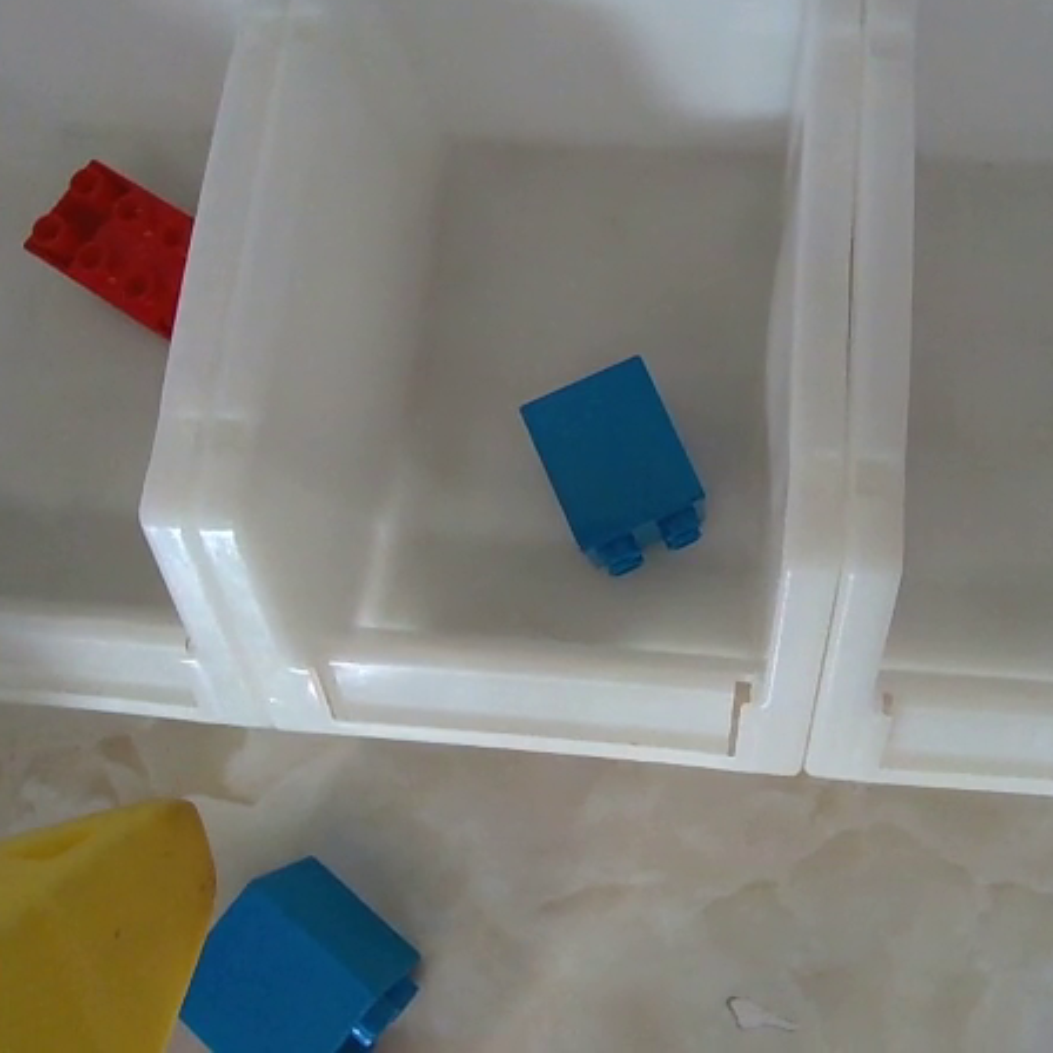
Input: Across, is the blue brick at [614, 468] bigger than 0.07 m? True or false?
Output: false
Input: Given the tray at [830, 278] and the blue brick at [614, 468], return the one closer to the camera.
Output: The tray is closest.
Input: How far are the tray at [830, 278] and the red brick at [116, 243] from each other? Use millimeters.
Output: Around 196 mm.
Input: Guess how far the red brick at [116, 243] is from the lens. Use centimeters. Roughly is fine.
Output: Roughly 25 cm from the viewpoint.
